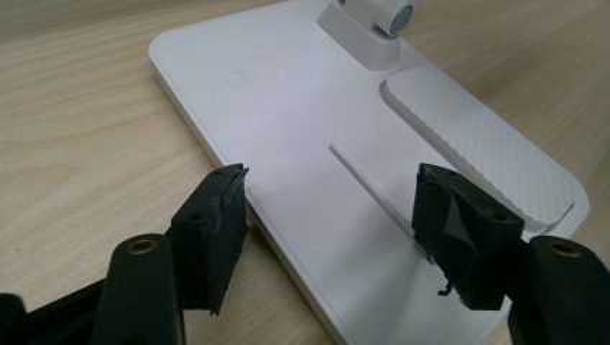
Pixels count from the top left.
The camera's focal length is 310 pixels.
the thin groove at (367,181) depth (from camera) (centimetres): 11.0
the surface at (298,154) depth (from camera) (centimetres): 10.6
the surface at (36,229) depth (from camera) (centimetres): 9.6
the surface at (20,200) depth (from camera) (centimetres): 10.0
